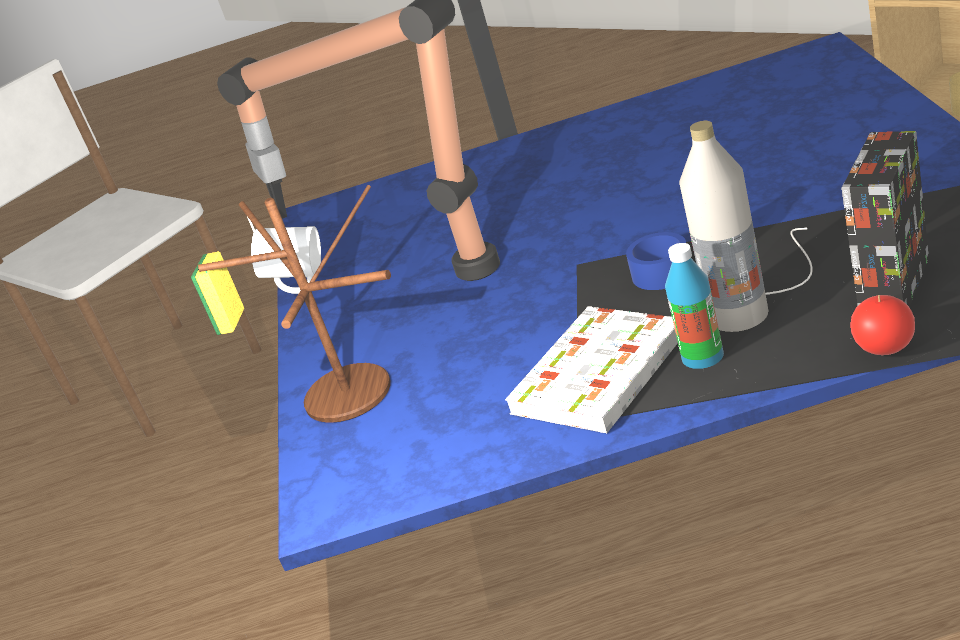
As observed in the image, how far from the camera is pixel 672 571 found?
233.1cm

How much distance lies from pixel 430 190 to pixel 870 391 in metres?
1.10

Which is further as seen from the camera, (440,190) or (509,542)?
(509,542)

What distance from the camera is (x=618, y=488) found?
2.57 metres

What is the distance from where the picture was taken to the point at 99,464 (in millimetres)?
3188

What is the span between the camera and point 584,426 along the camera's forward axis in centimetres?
172.3

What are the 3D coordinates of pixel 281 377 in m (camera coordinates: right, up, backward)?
(-0.327, -0.095, -2.063)

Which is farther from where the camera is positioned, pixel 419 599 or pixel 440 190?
pixel 419 599

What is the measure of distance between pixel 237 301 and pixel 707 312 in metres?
0.70

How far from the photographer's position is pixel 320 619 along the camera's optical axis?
2483mm

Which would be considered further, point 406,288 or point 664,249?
point 406,288

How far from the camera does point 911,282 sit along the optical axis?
5.752 ft

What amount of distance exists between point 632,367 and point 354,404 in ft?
1.43

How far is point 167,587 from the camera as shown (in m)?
2.70

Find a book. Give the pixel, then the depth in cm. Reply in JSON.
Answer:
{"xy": [595, 369], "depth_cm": 178.7}

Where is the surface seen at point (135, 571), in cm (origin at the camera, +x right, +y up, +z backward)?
(-76.3, -55.7, -277.6)

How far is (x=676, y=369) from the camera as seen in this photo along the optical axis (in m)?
1.78

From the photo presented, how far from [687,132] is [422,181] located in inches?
21.39
